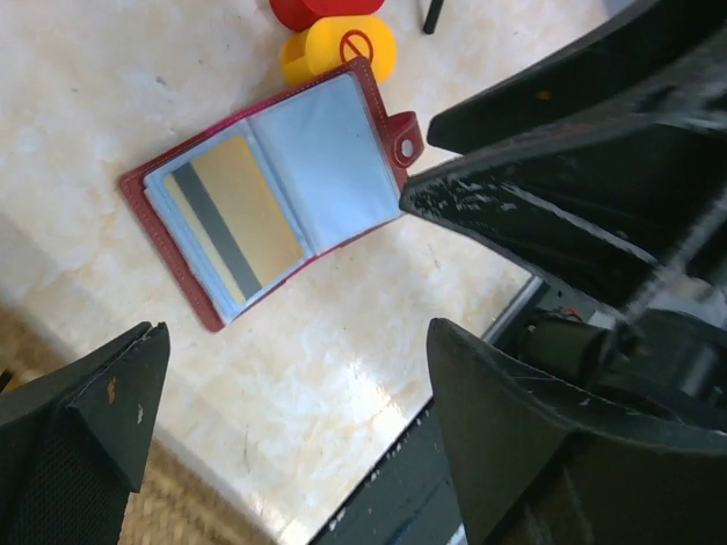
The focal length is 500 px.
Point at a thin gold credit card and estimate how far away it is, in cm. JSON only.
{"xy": [219, 190], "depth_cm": 28.1}
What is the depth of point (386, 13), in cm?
33.2
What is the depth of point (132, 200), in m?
0.266
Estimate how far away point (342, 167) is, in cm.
29.3
